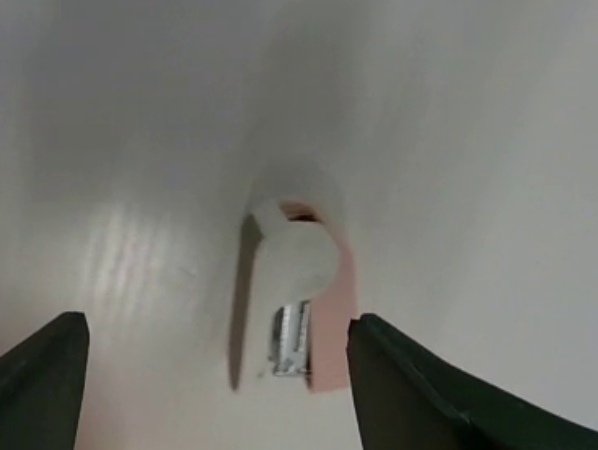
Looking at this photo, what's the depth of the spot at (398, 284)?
That's 24 cm.

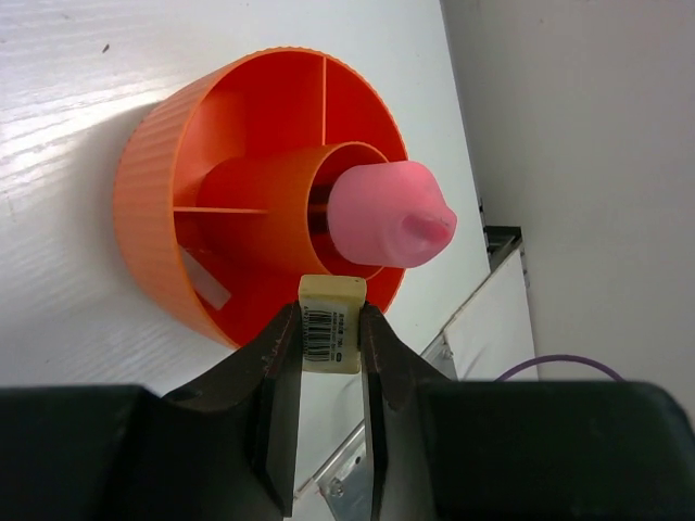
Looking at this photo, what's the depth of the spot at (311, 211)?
That's 18 cm.

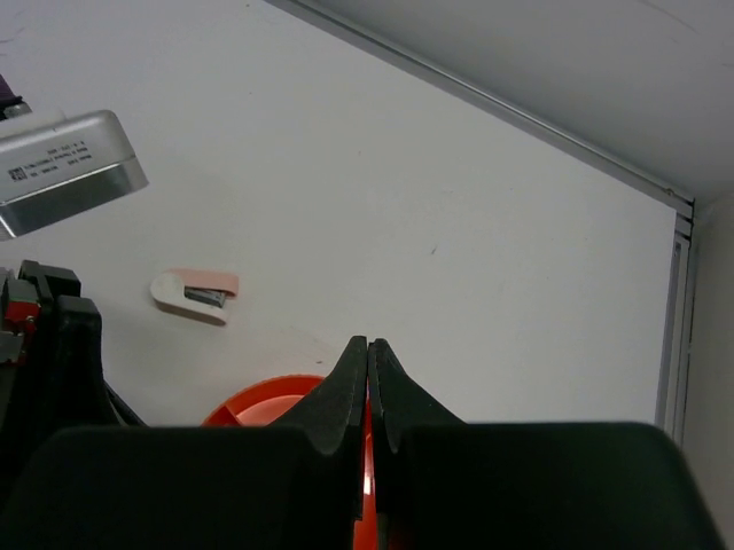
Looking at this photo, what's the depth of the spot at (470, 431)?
That's 3 cm.

